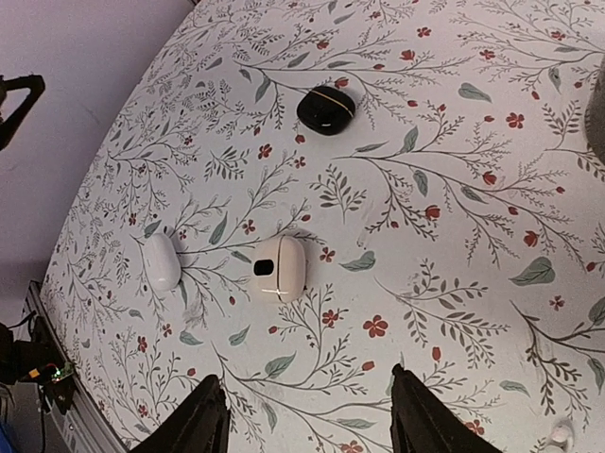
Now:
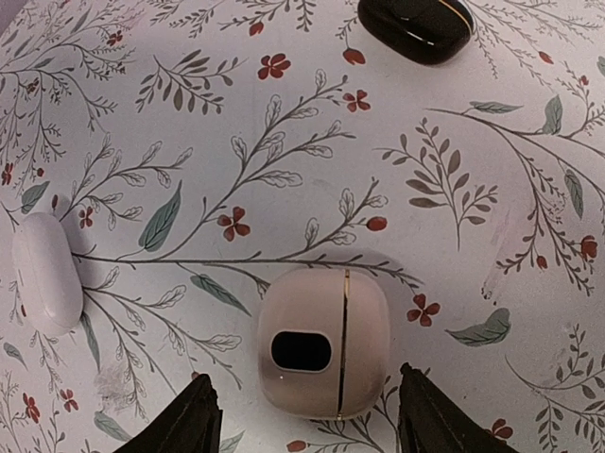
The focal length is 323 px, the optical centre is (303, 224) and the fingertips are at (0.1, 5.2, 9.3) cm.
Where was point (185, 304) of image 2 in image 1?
[228, 265]
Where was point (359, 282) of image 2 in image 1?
[287, 239]
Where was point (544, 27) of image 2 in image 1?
[416, 81]
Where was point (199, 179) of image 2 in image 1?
[234, 210]
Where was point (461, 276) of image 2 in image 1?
[346, 236]
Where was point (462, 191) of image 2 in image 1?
[347, 195]
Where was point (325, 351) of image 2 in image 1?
[272, 266]
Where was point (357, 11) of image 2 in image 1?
[297, 115]
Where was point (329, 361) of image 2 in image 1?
[273, 270]
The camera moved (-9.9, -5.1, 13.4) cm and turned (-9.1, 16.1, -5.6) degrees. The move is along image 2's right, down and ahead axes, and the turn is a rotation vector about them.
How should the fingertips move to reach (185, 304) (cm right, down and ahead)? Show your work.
Match in image 1: (228, 265)
Lens distortion: small
Without the rotation = (228, 265) rotated by (9.1, -16.1, 5.6) degrees = (122, 202)
Disparity in y = 202 - 304 = -102 px
Pixels from centre = 202 - 224 = -22 px
Depth = (focal length * move down - pixels from centre * move ahead) / disparity = (323 * (-5.1) - (-22) * 13.4) / (-102) = (-1647.3 - (-294.8)) / (-102) = -1352.5 / (-102) = 13.3 cm
Right of the camera ~ -5.2 cm
Down from the camera ~ 3.5 cm
From the fingertips = (right, down, depth) - fingertips = (-5.2, 3.5, 13.3) - (0.1, 5.2, 9.3) = (-5.3, -1.7, 4.0) cm
Would the fingertips close on that exact spot? no
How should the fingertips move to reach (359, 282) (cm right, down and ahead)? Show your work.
Match in image 1: (287, 239)
Lens distortion: small
Without the rotation = (287, 239) rotated by (9.1, -16.1, 5.6) degrees = (193, 180)
Disparity in x = 193 - 359 = -166 px
Pixels from centre = 193 - 303 = -110 px
Depth = (focal length * move right - pixels from centre * move ahead) / disparity = (323 * (-9.9) - (-110) * 13.4) / (-166) = (-3197.7 - (-1474)) / (-166) = -1723.7 / (-166) = 10.4 cm
Right of the camera = (x - centre x) * depth / focal length = (359 - 303) * 10.4 / 323 = 1.8 cm
Down from the camera = (y - centre y) * depth / focal length = (282 - 224) * 10.4 / 323 = 1.9 cm
From the fingertips = (right, down, depth) - fingertips = (1.8, 1.9, 10.4) - (0.1, 5.2, 9.3) = (1.7, -3.3, 1.1) cm
Would the fingertips close on that exact spot? no
